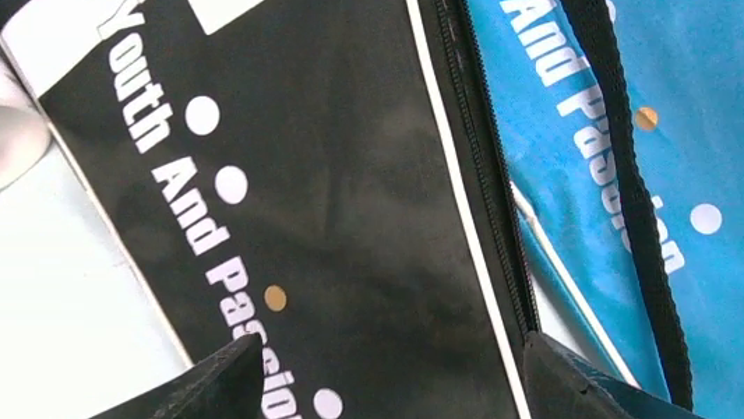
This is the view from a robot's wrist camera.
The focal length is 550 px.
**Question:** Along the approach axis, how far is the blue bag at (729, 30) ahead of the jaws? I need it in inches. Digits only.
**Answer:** 3.7

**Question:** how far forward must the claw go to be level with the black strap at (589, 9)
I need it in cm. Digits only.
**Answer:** 10.1

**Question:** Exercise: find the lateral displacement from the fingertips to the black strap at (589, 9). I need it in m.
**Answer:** 0.064 to the right

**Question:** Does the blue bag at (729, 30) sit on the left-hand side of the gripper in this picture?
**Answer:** nope

